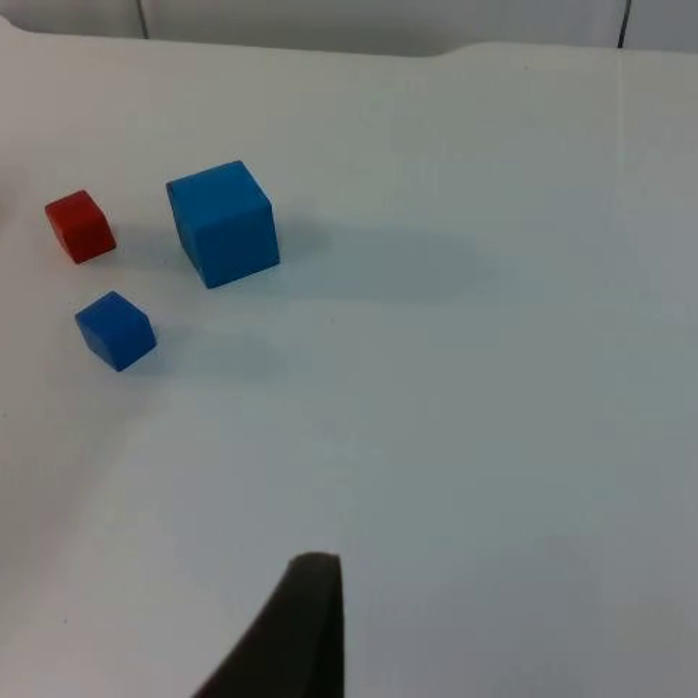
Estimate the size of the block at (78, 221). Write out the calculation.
Real size ≈ 4.0 cm
Endpoints: (66, 197), (95, 255)
Apparent size = √((95 − 66)² + (255 − 197)²) = 65 px
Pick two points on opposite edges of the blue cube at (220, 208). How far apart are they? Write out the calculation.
Real size ≈ 6.7 cm
Endpoints: (208, 171), (243, 277)
Apparent size = √((243 − 208)² + (277 − 171)²) = 112 px
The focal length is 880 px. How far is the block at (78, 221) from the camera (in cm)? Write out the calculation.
Depth = focal length × real size / apparent size = 880 × 4.0 / 65 = 54.2 cm
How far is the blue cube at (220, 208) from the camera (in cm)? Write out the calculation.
Depth = focal length × real size / apparent size = 880 × 6.7 / 112 = 52.6 cm
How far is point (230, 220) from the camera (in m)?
0.52
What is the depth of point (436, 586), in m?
0.42
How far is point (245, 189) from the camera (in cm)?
52.9
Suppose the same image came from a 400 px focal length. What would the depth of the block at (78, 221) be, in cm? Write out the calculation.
Depth = focal length × real size / apparent size = 400 × 4.0 / 65 = 24.6 cm
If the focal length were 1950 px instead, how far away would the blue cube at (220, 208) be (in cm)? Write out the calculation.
Depth = focal length × real size / apparent size = 1950 × 6.7 / 112 = 116.7 cm
